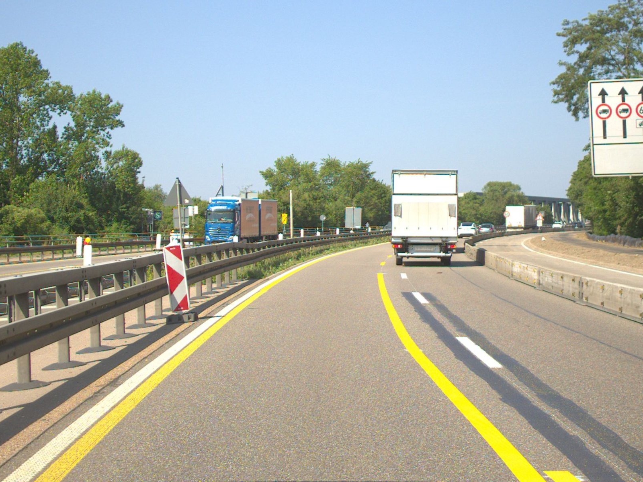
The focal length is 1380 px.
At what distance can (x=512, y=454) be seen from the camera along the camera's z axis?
9.04 m

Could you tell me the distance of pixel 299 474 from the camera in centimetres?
819

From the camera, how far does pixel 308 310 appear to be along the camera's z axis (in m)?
23.2

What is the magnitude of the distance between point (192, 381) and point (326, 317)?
855 centimetres

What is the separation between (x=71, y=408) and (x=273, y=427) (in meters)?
1.98

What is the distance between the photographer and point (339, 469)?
8440mm

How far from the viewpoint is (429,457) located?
8.85m

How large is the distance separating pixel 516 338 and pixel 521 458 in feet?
30.8

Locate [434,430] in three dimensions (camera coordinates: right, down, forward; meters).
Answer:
(0.82, 1.37, 10.05)

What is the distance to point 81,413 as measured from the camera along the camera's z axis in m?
10.7

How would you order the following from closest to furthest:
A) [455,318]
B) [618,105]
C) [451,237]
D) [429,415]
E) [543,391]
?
[429,415] < [543,391] < [455,318] < [451,237] < [618,105]

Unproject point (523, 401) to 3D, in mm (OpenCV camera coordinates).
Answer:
(1753, 1381, 11960)

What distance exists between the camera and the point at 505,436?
9.74 m

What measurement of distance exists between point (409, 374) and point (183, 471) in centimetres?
554

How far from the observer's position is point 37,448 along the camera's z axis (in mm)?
9188

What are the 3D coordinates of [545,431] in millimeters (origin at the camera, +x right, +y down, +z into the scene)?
(1630, 1382, 10049)

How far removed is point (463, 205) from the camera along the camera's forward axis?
1866 inches

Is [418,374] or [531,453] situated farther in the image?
[418,374]

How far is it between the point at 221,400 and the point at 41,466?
3.25 metres

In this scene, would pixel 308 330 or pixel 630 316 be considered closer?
pixel 308 330

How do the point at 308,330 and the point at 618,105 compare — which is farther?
the point at 618,105

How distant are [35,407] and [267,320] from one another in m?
9.54

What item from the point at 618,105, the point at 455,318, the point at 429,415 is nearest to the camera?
the point at 429,415
